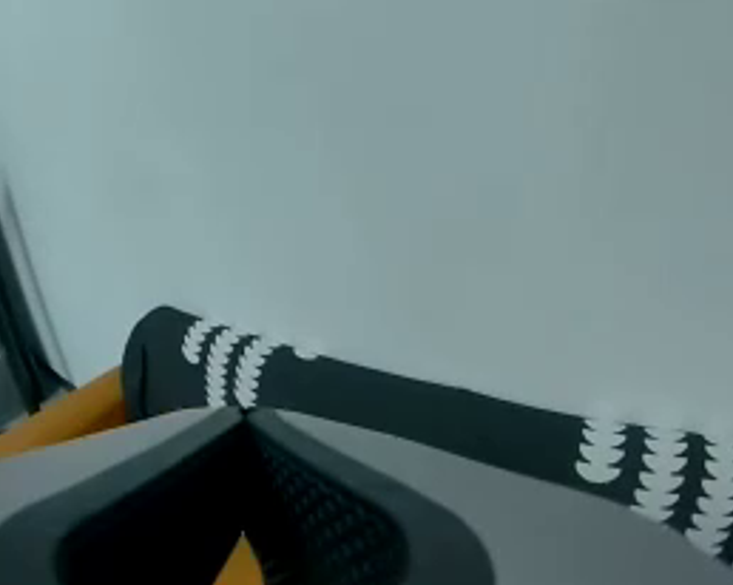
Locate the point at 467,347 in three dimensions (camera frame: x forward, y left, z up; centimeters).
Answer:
(54.2, -12.2, -6.7)

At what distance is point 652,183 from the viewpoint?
379 mm

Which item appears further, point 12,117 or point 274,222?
point 12,117

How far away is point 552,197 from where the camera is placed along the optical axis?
1.396 ft

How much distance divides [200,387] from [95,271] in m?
0.49

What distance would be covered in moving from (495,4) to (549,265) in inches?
10.39

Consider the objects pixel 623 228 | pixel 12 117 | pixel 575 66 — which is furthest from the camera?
pixel 12 117

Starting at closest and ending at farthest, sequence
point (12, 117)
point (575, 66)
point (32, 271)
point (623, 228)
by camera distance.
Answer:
point (575, 66) → point (623, 228) → point (12, 117) → point (32, 271)

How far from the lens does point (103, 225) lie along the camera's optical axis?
82.4 cm

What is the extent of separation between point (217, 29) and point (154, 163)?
0.28 metres

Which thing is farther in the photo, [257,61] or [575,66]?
[257,61]

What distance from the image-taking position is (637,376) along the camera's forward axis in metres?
0.46

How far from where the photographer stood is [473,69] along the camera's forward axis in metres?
0.40

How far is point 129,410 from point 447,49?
83.3 cm

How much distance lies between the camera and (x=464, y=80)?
0.41 metres

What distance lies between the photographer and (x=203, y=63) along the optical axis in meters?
0.53

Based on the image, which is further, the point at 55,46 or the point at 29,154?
the point at 29,154

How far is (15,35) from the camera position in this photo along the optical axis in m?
0.71

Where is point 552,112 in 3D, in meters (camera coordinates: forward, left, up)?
(0.388, -0.183, 0.162)

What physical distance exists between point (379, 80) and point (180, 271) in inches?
20.23

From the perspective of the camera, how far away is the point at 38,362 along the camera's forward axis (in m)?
1.45

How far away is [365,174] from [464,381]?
0.28 metres

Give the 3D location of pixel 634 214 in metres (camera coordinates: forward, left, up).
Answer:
(0.398, -0.258, 0.064)
